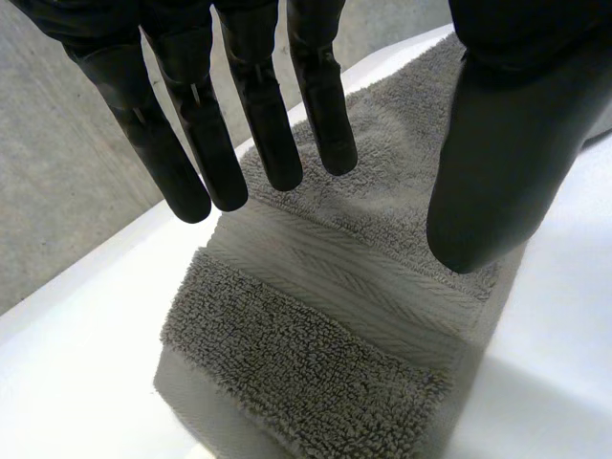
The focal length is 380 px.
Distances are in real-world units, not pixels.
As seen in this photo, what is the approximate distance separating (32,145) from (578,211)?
2.160 ft

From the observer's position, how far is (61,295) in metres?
0.466

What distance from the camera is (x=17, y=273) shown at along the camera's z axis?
21.69 inches

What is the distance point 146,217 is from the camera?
0.602 m

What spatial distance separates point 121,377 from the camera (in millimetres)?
245

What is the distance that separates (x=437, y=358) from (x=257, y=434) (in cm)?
8.2

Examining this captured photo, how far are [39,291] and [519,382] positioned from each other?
2.060 feet

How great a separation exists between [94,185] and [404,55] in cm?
64.8

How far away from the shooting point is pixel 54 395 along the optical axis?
27.0 centimetres

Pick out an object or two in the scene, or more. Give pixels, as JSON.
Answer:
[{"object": "flat woven band", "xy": [354, 277]}]

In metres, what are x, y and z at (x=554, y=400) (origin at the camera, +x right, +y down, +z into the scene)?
(0.087, 0.059, 0.131)

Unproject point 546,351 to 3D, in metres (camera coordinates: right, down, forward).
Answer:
(0.094, 0.047, 0.146)

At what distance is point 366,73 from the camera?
2.583 feet

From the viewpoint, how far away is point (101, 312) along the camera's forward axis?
1.157 ft

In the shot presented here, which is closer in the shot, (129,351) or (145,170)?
(129,351)

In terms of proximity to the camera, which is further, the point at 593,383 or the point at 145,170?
the point at 145,170

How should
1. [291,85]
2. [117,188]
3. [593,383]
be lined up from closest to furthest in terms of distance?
[593,383], [117,188], [291,85]

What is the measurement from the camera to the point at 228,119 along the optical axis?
0.721 metres
